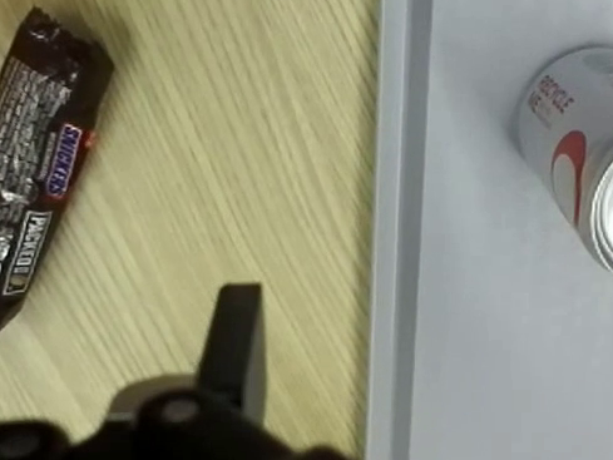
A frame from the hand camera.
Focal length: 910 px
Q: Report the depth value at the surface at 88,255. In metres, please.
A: 0.382
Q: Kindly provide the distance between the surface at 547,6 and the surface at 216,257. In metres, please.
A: 0.164
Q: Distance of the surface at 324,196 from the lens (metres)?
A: 0.370
